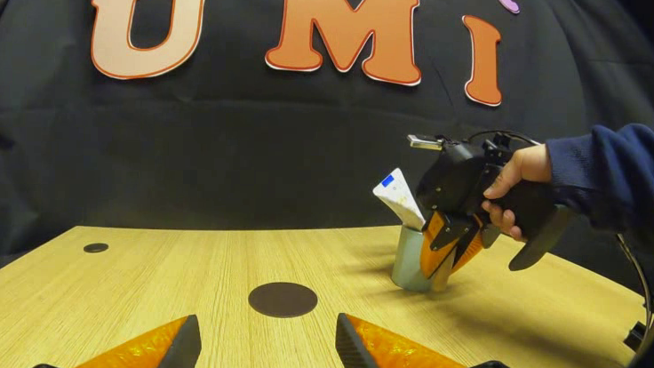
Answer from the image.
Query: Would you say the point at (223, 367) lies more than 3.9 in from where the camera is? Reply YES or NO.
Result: YES
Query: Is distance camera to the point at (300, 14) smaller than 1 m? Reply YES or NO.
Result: YES
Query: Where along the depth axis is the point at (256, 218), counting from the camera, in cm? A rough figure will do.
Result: Depth: 66 cm.
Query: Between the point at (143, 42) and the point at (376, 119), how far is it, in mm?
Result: approx 585 mm
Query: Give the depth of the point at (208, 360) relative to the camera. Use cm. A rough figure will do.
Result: Somewhere near 22 cm.
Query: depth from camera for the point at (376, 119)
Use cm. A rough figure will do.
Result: It's 67 cm away.
